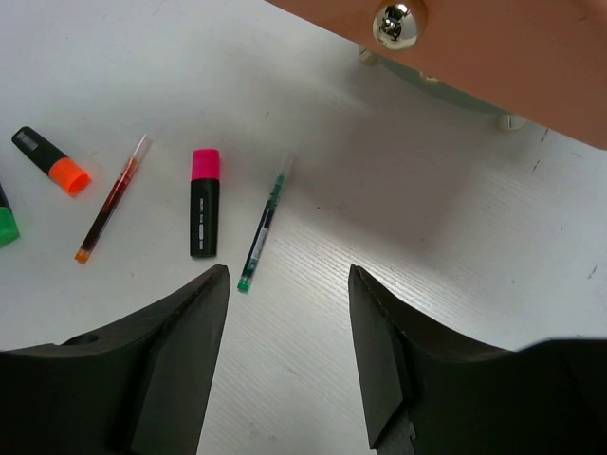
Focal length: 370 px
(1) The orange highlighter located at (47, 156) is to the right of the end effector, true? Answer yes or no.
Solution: No.
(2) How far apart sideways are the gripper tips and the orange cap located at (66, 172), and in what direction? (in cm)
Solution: Approximately 23.1 cm left.
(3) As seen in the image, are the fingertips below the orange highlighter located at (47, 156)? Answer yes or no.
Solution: Yes.
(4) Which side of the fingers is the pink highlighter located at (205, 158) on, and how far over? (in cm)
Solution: My estimate is 9.0 cm left.
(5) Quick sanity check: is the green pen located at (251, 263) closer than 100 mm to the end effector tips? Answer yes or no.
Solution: No.
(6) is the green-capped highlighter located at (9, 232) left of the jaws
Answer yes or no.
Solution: Yes.
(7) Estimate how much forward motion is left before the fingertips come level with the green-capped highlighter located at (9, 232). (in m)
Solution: Roughly 0.142 m.
